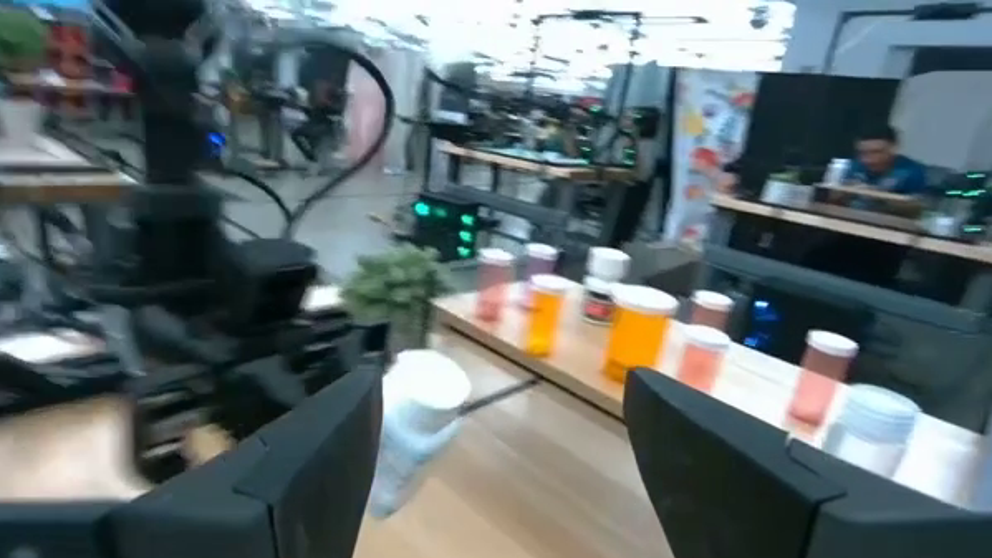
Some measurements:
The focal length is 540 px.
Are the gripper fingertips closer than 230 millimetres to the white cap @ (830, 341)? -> No.
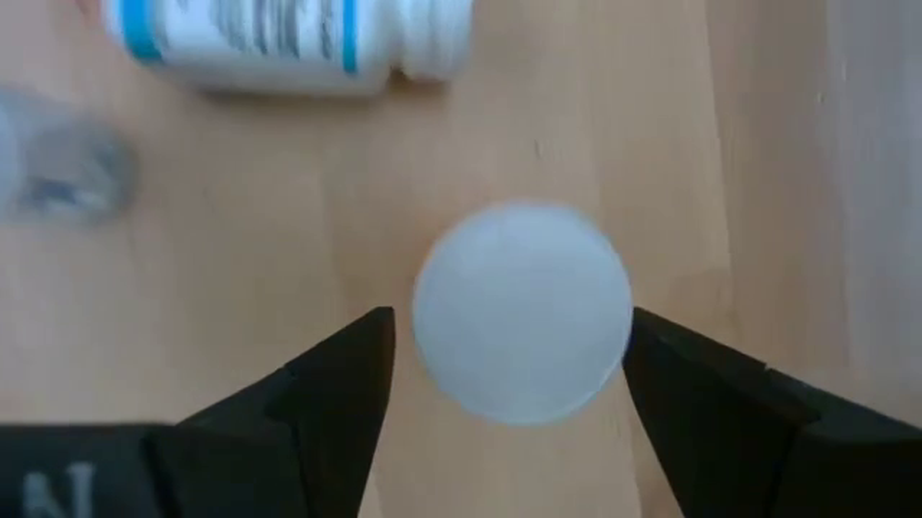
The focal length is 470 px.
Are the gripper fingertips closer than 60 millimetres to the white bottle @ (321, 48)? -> No.
